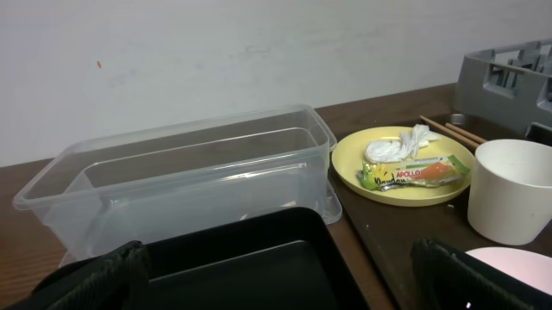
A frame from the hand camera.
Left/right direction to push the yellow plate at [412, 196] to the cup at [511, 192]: right.
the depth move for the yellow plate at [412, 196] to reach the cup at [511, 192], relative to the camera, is closer
